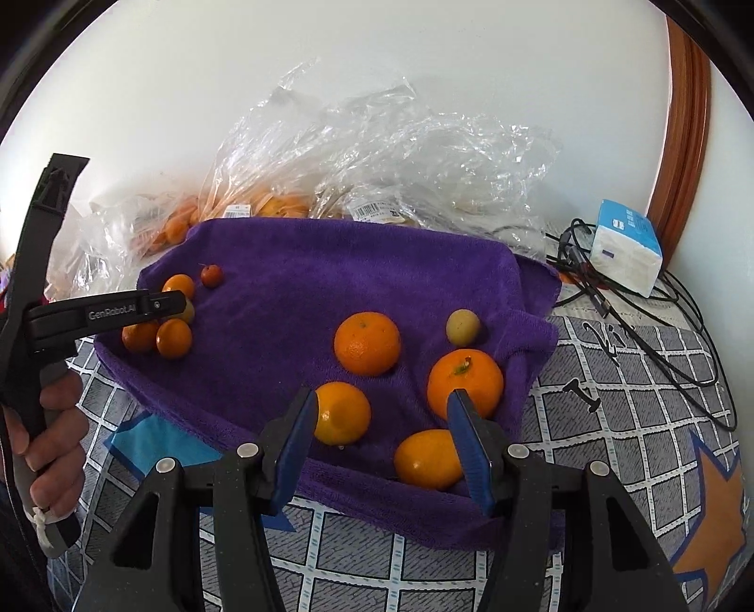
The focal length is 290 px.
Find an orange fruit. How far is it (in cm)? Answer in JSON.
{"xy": [367, 341], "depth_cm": 16.7}
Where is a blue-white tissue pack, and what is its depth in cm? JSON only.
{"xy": [626, 253], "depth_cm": 22.3}
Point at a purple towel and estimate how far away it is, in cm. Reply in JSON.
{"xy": [297, 277], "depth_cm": 25.5}
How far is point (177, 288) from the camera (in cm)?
21.4
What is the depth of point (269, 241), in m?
0.276
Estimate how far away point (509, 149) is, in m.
0.227
